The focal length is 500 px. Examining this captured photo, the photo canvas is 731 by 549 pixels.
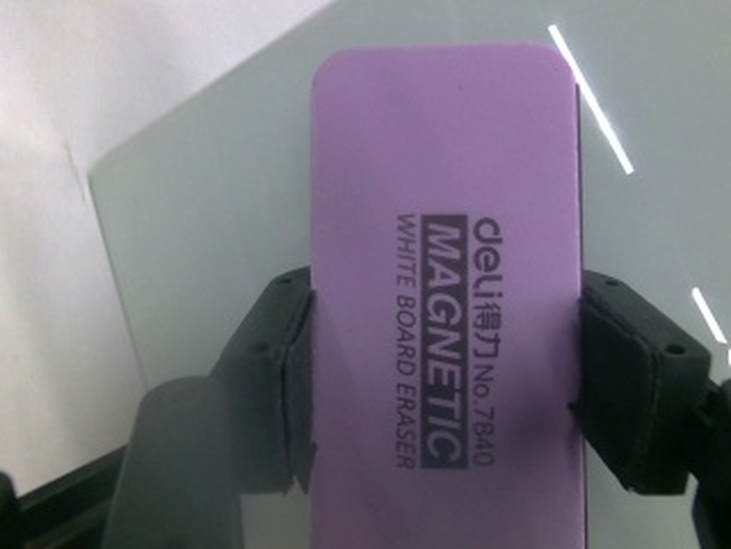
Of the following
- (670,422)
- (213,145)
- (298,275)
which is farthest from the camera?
(213,145)

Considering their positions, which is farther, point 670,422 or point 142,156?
point 142,156

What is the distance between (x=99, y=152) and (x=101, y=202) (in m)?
0.022

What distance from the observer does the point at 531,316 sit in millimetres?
76

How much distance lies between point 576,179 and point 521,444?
43 millimetres

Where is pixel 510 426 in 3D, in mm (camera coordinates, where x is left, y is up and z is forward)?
(-23, -24, 76)

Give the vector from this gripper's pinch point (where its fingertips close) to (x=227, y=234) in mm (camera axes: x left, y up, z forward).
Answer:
(56, 20, 37)

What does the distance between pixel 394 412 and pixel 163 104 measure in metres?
0.180

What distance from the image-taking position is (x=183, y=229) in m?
0.156

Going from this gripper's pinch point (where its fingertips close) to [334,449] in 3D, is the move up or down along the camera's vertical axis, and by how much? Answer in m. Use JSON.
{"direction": "down", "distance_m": 0.019}

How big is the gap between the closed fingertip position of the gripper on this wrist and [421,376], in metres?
0.035

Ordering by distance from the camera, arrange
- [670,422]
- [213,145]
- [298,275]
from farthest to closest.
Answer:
[213,145] → [298,275] → [670,422]

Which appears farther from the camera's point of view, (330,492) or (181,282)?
(181,282)

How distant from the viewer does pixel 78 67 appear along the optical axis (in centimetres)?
18.8

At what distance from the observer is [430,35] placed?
125 mm

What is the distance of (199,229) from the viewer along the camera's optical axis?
15.3 cm

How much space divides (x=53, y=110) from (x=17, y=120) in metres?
0.012

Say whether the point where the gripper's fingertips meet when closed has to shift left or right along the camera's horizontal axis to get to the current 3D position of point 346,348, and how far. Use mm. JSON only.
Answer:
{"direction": "left", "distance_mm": 19}

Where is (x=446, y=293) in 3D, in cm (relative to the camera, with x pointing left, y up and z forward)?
(-1.3, -0.3, 7.8)

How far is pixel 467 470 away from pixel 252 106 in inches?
4.61

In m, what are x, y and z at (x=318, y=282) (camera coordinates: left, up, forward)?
(0.007, -0.001, 0.081)

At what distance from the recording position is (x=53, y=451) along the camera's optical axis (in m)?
0.140

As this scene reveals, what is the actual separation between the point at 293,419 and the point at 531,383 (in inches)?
1.44

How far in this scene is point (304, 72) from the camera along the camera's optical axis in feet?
0.459

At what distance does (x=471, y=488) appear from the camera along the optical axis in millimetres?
76

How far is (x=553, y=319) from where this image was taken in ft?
0.249

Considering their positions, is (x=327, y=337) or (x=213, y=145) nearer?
(x=327, y=337)
